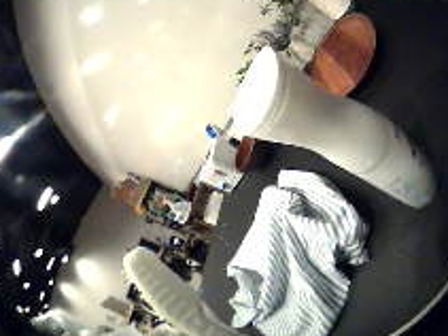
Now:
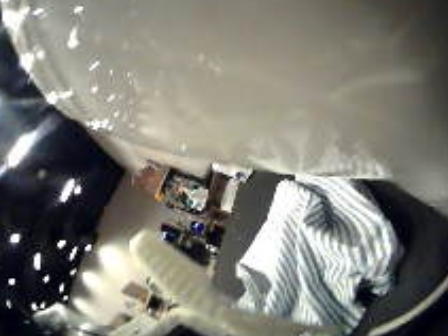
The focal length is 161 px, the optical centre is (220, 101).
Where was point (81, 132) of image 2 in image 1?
[61, 141]
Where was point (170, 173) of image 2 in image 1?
[152, 186]
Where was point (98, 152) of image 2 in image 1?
[77, 162]
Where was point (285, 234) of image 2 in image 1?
[272, 227]
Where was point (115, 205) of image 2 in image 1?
[92, 218]
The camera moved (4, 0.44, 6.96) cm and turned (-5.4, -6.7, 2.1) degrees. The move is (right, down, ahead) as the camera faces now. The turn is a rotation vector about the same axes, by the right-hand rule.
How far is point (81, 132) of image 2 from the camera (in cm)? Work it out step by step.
Match in image 1: (61, 141)
Lens distortion: too large to triangulate
Estimated depth ~ 349.4 cm
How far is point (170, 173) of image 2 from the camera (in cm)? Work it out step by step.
Match in image 1: (152, 186)
Lens distortion: too large to triangulate
Estimated depth ~ 237.7 cm
